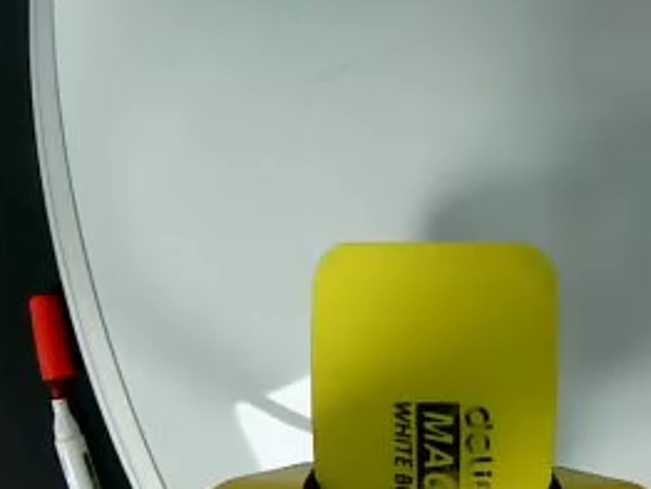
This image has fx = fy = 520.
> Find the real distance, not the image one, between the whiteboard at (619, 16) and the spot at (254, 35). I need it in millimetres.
Roughly 142 mm.
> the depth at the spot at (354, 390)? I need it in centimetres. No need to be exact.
10 cm from the camera.
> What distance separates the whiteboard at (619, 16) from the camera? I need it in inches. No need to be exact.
6 in or so.
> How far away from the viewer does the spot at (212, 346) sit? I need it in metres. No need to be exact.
About 0.19 m.
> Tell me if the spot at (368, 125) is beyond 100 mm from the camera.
yes
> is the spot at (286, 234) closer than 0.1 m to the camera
no
